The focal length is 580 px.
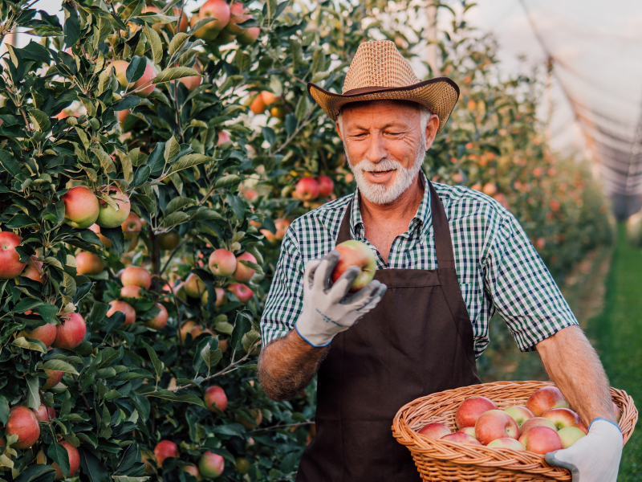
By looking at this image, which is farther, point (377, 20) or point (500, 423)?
point (377, 20)

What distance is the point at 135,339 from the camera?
5.64 ft

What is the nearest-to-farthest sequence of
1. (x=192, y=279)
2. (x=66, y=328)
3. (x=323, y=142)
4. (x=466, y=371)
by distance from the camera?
1. (x=66, y=328)
2. (x=466, y=371)
3. (x=192, y=279)
4. (x=323, y=142)

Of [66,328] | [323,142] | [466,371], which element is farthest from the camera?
[323,142]

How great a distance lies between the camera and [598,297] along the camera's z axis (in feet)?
31.8

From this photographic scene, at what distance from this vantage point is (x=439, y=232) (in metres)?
1.58

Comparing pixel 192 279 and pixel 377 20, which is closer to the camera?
pixel 192 279

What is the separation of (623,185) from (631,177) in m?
4.30

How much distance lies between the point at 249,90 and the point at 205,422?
3.71 ft

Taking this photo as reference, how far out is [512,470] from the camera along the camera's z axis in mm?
1067

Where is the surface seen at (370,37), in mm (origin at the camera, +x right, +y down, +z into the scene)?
(218, -899, 2574)

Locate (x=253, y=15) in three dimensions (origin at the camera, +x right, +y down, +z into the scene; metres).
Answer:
(-0.23, -0.77, 1.99)

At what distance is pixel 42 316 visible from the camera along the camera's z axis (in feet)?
3.75

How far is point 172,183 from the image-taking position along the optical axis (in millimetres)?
1710

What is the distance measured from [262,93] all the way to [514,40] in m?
7.94

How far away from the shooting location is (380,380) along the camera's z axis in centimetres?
148

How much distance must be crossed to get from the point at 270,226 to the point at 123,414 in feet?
2.74

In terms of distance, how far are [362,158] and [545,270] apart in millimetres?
570

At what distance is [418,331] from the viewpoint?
1479mm

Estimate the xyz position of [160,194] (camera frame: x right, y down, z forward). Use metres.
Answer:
(-0.45, -0.13, 1.62)

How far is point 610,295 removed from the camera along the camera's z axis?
31.7 feet

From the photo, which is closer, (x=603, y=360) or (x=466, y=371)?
(x=466, y=371)

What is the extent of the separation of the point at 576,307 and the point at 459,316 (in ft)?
25.0
